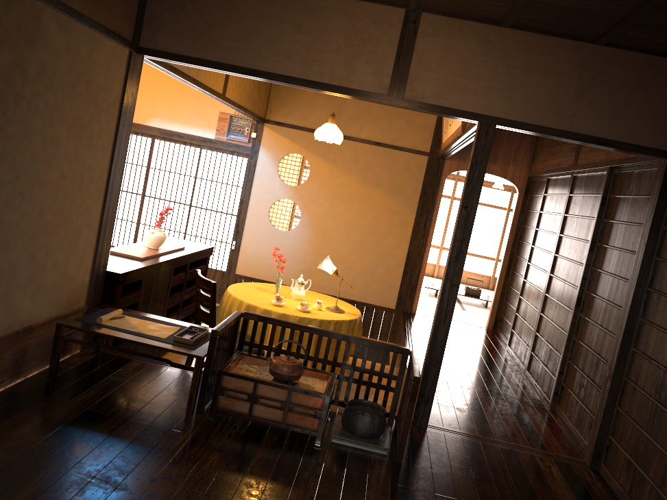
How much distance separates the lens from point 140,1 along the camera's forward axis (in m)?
3.83

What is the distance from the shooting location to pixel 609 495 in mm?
3538

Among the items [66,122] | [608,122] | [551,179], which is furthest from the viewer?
[551,179]

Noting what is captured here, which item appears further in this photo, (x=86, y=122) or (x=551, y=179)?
(x=551, y=179)

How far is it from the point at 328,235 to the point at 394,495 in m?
5.04

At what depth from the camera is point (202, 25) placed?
3.89 metres

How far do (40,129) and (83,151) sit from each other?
477mm

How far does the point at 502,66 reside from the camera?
373 cm

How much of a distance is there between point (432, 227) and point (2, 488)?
599 centimetres

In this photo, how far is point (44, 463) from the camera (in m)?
2.68

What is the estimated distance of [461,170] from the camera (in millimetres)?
7608

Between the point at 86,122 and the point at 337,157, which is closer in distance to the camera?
the point at 86,122

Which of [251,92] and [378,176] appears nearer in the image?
[251,92]

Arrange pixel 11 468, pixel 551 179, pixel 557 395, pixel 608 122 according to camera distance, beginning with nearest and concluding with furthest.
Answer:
1. pixel 11 468
2. pixel 608 122
3. pixel 557 395
4. pixel 551 179

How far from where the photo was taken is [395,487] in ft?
10.2

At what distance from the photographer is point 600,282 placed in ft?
14.9

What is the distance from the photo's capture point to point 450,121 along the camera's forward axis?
18.9 ft

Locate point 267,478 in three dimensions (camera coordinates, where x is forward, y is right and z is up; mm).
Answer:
(2933, -317, -1092)

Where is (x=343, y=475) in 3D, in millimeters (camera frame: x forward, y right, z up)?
(3117, 49, -1148)

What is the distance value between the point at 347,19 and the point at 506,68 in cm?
104

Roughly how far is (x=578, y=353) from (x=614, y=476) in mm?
1209

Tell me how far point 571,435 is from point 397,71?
113 inches

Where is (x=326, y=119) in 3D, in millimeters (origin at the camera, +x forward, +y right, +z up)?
(7717, -87, 1666)
